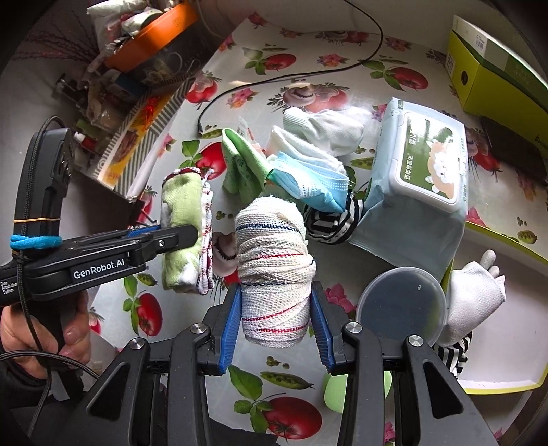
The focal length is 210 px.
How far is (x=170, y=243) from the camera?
150 mm

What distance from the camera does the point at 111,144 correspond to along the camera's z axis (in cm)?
44.2

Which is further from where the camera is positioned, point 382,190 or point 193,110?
point 193,110

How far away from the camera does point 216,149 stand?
11.59 inches

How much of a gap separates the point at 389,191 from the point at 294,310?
0.111 m

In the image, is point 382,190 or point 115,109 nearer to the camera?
point 382,190

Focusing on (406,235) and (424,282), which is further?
(406,235)

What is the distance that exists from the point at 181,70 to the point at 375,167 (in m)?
0.554

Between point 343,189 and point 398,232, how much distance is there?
59 mm

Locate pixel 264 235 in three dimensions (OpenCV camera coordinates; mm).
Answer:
(-5, 1, 108)

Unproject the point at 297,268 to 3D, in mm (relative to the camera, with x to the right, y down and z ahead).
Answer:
(12, 18, 105)

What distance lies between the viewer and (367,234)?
0.165 metres

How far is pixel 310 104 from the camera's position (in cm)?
26.1

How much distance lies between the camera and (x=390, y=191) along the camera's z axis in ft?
0.454

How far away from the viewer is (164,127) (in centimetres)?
38.6

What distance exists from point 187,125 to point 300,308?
1.221 ft

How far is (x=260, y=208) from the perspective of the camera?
111mm

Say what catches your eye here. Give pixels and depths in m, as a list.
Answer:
- blue face mask [308, 185]: 0.145 m
- rolled cream striped cloth [274, 271]: 0.102 m
- wet wipes pack [421, 192]: 0.125 m
- green cloth [243, 168]: 0.211 m
- black-and-white striped sock [332, 223]: 0.179 m
- round grey lid [401, 305]: 0.122 m
